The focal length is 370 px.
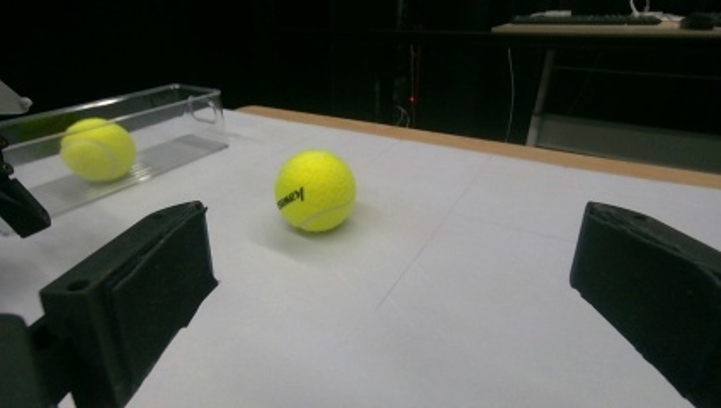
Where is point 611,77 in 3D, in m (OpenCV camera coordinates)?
(0.972, -0.489, 1.417)

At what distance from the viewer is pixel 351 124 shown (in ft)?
1.968

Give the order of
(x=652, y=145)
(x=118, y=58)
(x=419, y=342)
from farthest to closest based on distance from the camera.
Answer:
(x=652, y=145) → (x=118, y=58) → (x=419, y=342)

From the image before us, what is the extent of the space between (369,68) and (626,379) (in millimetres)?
1460

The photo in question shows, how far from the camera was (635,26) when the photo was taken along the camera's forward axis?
3.406 ft

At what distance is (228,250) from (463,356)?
0.188 meters

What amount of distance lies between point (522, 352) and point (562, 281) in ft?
0.240

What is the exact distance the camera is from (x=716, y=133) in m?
1.335

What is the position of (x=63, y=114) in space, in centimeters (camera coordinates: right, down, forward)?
(-32.0, -9.6, 39.7)

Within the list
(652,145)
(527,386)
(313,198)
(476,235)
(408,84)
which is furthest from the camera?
(408,84)

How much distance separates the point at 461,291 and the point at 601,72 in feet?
5.158

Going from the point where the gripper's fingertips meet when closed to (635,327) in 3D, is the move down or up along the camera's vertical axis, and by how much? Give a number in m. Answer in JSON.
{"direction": "down", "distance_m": 0.019}

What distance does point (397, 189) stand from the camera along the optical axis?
1.213 feet

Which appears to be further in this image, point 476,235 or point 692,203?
point 692,203

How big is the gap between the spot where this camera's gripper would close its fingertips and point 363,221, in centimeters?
20.9

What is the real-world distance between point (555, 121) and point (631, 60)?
0.324 metres

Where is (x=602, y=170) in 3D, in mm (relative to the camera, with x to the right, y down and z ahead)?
(277, -38, 419)

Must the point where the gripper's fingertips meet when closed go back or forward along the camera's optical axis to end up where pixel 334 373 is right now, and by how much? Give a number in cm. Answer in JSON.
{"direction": "forward", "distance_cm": 8.0}

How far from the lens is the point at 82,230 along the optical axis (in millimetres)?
322

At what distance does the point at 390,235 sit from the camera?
30.1cm

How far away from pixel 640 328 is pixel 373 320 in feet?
0.535

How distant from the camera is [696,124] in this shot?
1.352 meters

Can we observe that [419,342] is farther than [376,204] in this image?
No

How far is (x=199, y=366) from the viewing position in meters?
0.198

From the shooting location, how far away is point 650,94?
1383 millimetres

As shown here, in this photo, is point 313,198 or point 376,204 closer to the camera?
point 313,198

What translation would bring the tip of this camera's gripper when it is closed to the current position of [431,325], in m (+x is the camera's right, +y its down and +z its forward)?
(0.033, 0.065, 0.106)
